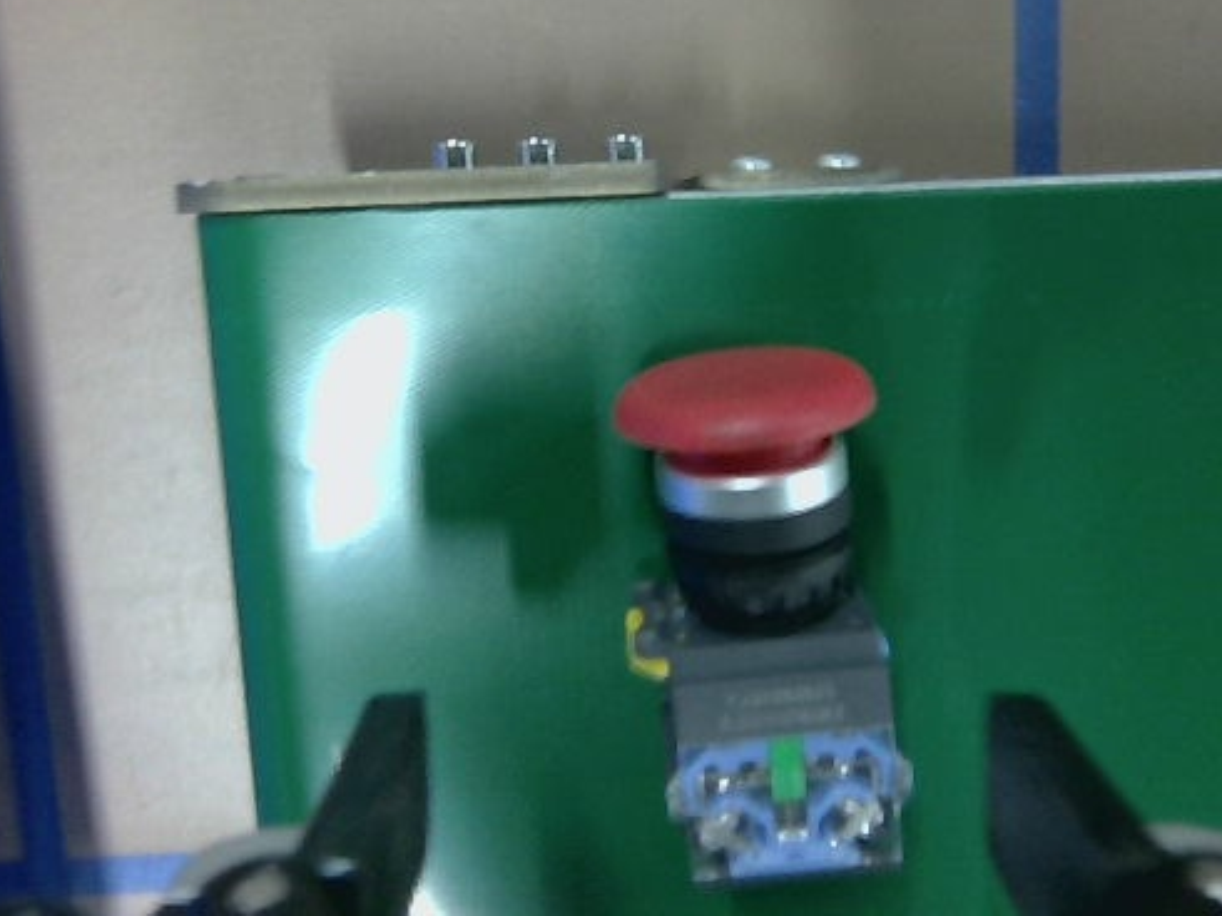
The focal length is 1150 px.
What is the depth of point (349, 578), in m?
0.222
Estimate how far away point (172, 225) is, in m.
0.289
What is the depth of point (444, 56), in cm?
28.6
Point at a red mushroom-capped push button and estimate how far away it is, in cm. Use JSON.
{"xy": [732, 411], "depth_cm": 19.7}
